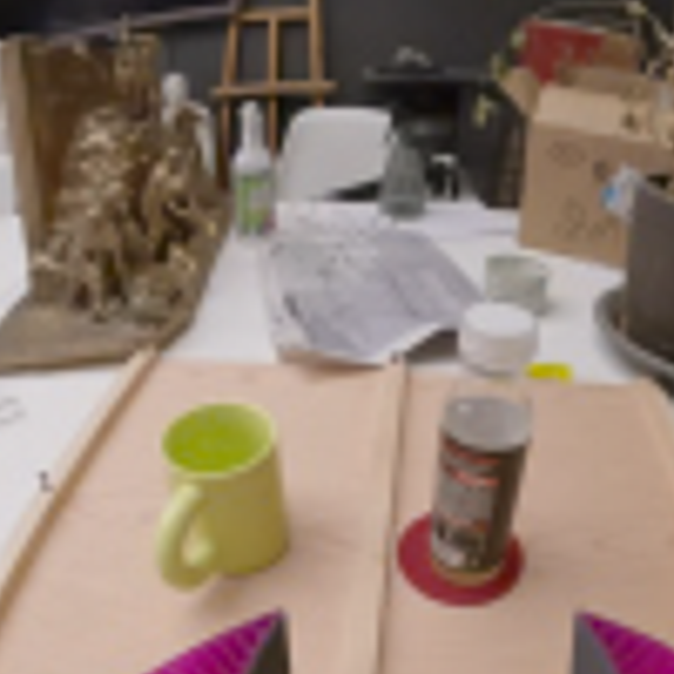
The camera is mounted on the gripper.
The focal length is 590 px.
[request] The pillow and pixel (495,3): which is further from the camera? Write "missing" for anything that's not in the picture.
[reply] missing
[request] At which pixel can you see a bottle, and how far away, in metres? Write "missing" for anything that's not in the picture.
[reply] (488,481), 0.328 m
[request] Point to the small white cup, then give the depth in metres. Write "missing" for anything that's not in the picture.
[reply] (502,333), 0.297 m
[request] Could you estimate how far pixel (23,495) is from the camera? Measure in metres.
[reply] 0.459 m from the camera.
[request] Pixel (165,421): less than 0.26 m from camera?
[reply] No
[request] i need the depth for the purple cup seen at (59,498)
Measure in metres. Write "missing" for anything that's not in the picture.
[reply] missing
